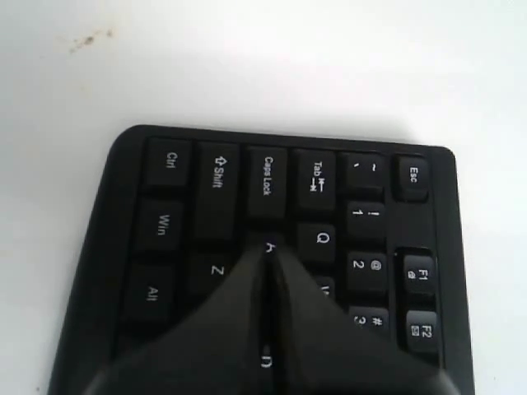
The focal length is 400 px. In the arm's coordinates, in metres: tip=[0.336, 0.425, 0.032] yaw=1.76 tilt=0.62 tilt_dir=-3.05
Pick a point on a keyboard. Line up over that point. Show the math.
Keyboard: at (366, 210)
Where the gripper would land: (256, 292)
Offset right in the picture ≈ 0.039 m
Offset up in the picture ≈ 0.031 m
Picture right, in the arm's axes = (cos(yaw), sin(yaw)) = (cos(1.76), sin(1.76)) = (-0.188, 0.982)
Picture up, in the arm's axes = (-sin(yaw), cos(yaw)) = (-0.982, -0.188)
Move = offset right × picture right + offset up × picture up = 0.039 × (-0.188, 0.982) + 0.031 × (-0.982, -0.188) = (-0.038, 0.032) m
New position = tip + move = (0.336, 0.425) + (-0.038, 0.032) = (0.298, 0.457) m
Length of the move = √((-0.038)² + 0.032²) = 0.050 m
Lined up to begin with (within 0.02 m)? 0.050 ≥ 0.02, so no
